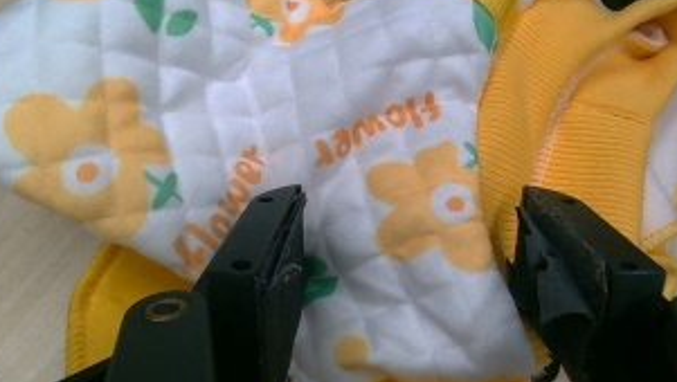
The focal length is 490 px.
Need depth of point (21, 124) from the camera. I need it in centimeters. 8.8 centimeters, roughly.
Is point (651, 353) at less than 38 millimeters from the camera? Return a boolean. false
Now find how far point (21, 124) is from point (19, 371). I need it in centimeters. approx 5.8 centimeters
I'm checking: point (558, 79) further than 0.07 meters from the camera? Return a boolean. true
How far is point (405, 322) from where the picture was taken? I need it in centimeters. I'd estimate 8.4 centimeters.
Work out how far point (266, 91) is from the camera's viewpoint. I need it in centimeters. Roughly 10.7 centimeters.
